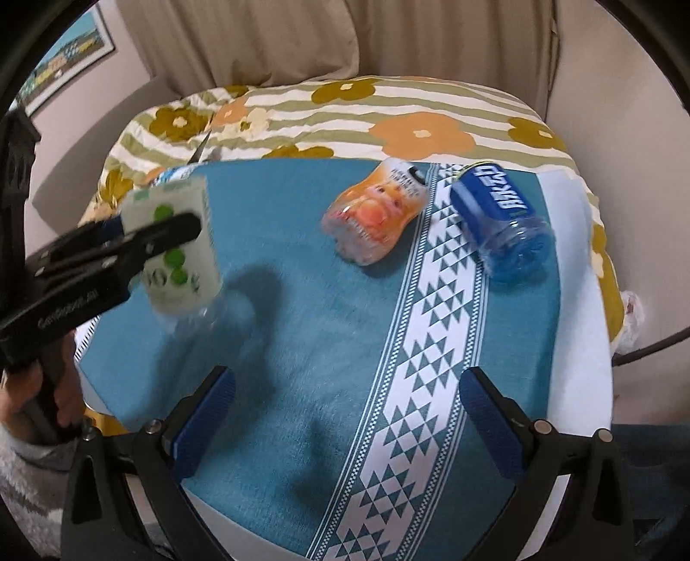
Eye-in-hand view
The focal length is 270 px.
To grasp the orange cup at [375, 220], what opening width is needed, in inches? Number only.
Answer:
2.1
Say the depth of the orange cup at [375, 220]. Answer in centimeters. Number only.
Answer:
18.1
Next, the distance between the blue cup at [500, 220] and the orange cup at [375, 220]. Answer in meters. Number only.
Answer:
0.091
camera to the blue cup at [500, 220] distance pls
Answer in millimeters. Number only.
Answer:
159
